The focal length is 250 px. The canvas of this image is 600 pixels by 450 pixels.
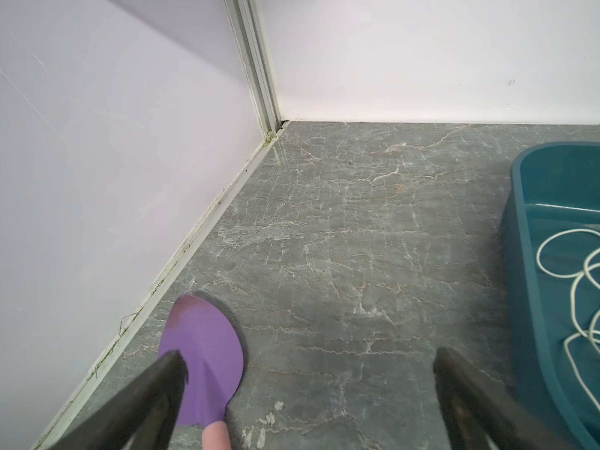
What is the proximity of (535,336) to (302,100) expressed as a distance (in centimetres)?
47.2

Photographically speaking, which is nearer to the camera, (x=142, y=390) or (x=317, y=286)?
(x=142, y=390)

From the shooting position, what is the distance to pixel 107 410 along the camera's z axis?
66mm

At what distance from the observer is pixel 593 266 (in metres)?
0.205

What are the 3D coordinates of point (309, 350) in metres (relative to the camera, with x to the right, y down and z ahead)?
(0.009, 0.098, 0.214)

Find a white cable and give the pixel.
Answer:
[596,318]

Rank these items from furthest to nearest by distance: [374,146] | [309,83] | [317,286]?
[309,83]
[374,146]
[317,286]

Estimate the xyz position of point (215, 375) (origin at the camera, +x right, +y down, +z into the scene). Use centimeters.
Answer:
(-6.9, 11.5, 21.1)

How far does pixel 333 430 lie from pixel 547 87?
0.480m

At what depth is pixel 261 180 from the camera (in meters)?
0.383

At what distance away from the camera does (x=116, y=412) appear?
2.59 inches

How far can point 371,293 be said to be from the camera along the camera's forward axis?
0.235 meters

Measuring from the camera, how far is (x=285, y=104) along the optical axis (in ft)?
1.672

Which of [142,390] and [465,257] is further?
[465,257]

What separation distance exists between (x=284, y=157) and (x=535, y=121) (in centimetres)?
38.4

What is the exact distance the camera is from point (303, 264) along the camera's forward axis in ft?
0.889

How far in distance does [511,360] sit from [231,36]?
1.699 ft

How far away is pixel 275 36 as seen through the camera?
432mm

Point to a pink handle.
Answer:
(216, 437)
